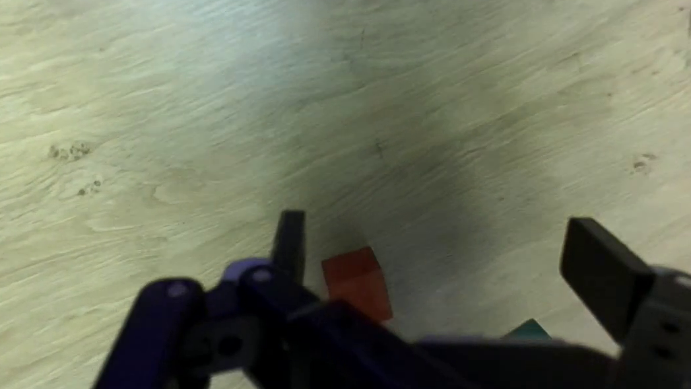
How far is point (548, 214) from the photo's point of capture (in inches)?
14.89

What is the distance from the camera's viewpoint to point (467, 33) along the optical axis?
340 millimetres

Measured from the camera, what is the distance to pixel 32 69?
0.30 m

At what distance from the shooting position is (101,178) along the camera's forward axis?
0.32 metres

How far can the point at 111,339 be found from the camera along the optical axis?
34.7 cm

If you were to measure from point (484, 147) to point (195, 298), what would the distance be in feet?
0.97

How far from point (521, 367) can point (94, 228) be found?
1.030 ft

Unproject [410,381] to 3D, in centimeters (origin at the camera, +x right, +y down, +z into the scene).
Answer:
(1.0, 2.9, 7.5)

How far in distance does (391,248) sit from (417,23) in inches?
6.35

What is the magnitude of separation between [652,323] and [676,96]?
14.10 inches

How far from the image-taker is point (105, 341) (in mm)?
347

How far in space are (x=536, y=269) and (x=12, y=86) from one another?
39.0 centimetres

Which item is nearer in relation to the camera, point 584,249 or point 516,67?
point 584,249

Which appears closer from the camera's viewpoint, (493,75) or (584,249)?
(584,249)

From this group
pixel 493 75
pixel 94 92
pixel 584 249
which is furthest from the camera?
pixel 493 75

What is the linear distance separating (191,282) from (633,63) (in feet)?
1.23

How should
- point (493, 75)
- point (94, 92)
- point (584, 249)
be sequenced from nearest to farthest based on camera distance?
point (584, 249), point (94, 92), point (493, 75)

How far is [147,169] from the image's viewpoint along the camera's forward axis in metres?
0.33

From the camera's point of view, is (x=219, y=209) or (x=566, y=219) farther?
(x=566, y=219)

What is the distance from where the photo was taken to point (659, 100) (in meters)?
0.38

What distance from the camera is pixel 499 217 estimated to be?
37.1 cm

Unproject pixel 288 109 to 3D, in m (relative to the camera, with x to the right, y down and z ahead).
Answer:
(-0.040, -0.058, 0.332)

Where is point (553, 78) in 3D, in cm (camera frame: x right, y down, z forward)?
(15.3, -8.5, 35.9)
